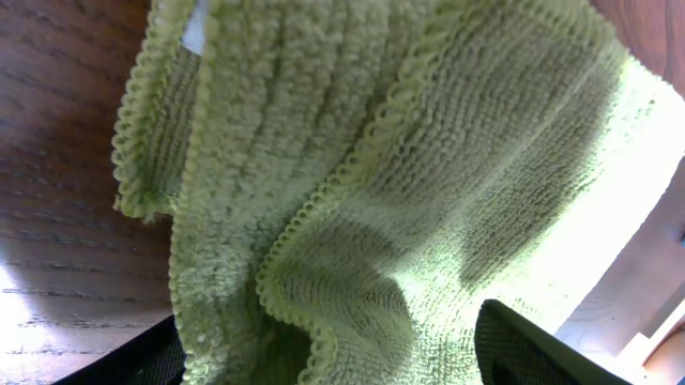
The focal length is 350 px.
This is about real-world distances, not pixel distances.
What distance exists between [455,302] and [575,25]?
9.5cm

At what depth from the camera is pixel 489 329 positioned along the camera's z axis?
0.088 meters

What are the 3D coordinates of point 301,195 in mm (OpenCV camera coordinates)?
(-10, 0, 82)

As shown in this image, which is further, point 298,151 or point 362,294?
point 362,294

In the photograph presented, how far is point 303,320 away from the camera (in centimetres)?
8.2

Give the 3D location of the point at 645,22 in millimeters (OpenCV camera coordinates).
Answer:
(127, -72, 146)

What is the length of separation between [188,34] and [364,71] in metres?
0.032

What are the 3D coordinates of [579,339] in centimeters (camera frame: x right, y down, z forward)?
(28.0, 17.5, 41.1)

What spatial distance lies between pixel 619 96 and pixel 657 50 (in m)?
0.101

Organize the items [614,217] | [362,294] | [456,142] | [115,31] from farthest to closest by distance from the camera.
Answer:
1. [614,217]
2. [362,294]
3. [456,142]
4. [115,31]

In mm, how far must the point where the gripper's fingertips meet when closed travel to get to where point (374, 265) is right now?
17

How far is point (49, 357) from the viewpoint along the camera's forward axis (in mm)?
84

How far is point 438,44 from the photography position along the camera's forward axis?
0.231ft

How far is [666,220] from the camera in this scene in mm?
346

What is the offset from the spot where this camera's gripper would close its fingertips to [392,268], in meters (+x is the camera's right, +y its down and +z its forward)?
(0.015, -0.010, 0.012)

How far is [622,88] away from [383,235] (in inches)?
3.19

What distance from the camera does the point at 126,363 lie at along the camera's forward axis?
0.060m

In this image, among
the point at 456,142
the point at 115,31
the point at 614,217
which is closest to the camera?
the point at 115,31

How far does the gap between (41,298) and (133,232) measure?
24 millimetres

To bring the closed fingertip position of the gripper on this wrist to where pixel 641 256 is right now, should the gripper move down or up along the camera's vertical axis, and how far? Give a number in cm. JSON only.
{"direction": "down", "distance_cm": 3.4}

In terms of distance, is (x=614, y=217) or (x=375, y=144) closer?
(x=375, y=144)

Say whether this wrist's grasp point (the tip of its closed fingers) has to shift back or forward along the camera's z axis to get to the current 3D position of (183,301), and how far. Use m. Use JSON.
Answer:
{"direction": "back", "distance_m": 0.021}

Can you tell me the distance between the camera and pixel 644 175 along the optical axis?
4.94 inches

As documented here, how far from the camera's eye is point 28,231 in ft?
0.224

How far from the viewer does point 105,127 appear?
0.217 ft

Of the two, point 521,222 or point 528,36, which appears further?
point 521,222
